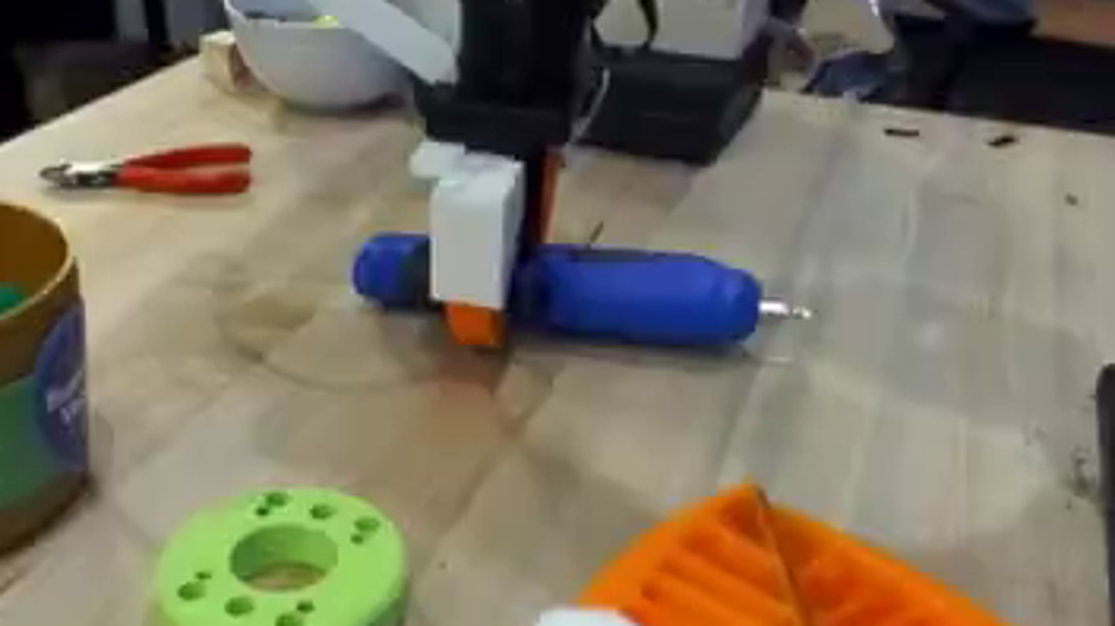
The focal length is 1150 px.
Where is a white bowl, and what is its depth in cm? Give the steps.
Position in the image: (317, 64)
Edge pixels: (226, 3), (372, 102)
Span in the image = sqrt((372 - 226)^2 + (102 - 3)^2) = 176 px
Actual span ≈ 13.2 cm
Distance from the camera = focal length * actual span / span in the image = 1150 * 13.2 / 176 = 86.2 cm
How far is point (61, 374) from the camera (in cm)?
41.9
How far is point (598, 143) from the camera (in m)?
0.813
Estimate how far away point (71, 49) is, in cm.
215.0
